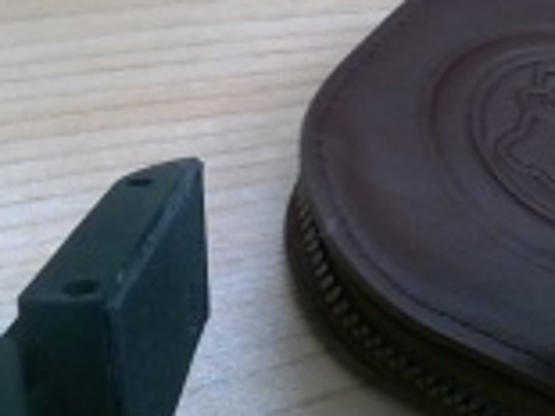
(1) Pixel x=73, y=91 or pixel x=377, y=353, farther from camera?
Solution: Pixel x=73, y=91.
(2) Need depth of pixel x=363, y=148 from the camera. [cm]
Solution: 13.1 cm.
(3) please estimate depth for pixel x=37, y=127
[cm]
Solution: 16.3 cm.
(4) Work out how far pixel x=431, y=292 is from the camera's viewpoint. [cm]
Solution: 11.6 cm.
(5) What's the distance to pixel x=213, y=73 from the camera position (cm)?
Solution: 17.7 cm.
